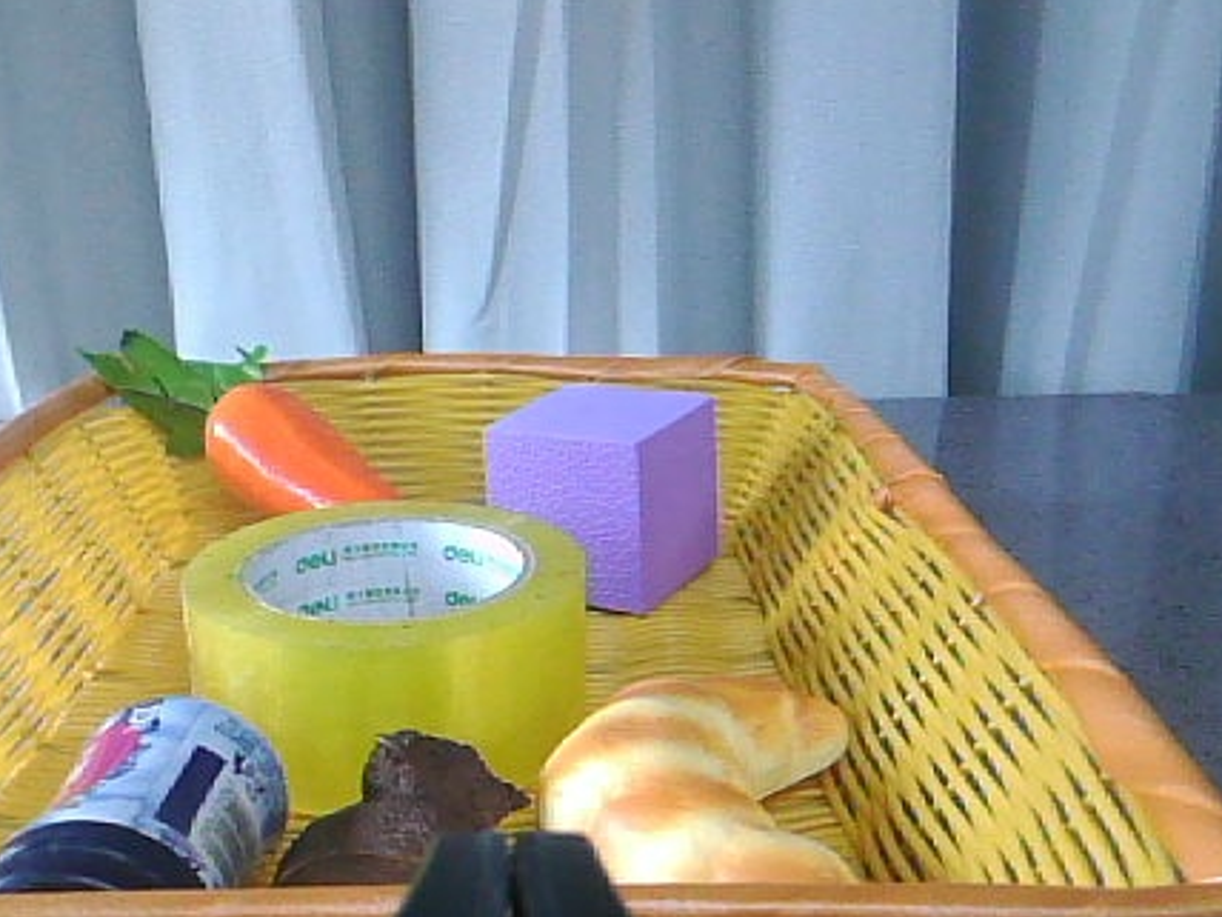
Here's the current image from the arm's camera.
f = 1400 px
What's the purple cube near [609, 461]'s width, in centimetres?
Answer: Around 8.0 centimetres.
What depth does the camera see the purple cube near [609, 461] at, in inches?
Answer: Around 17.7 inches.
